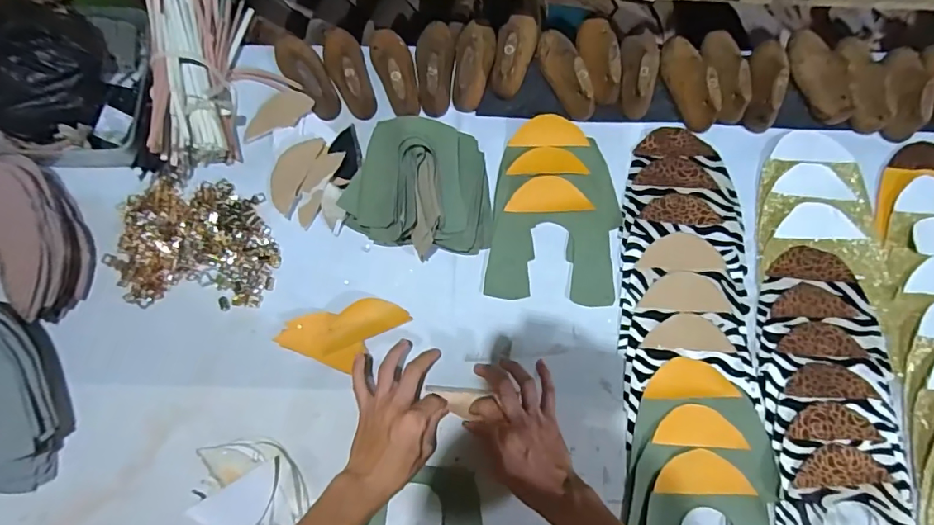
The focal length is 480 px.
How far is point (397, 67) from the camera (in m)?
0.613
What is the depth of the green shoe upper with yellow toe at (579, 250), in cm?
59.9
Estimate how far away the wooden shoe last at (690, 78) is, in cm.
63.0
